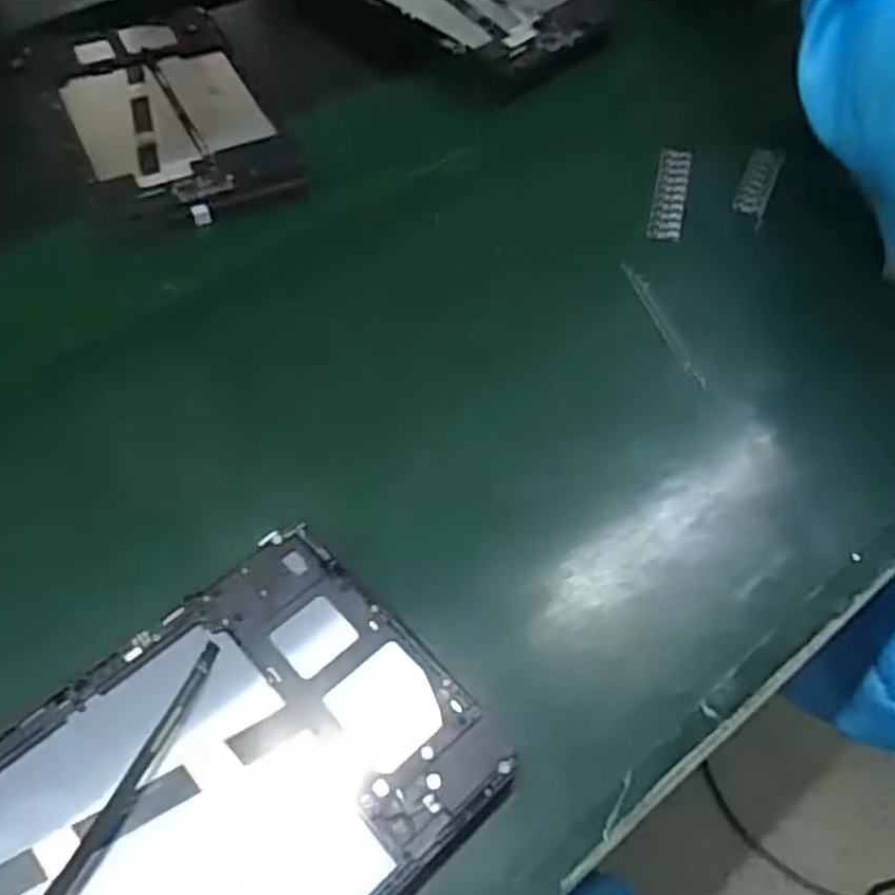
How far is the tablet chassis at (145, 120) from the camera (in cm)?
58.7
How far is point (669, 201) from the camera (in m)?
0.559
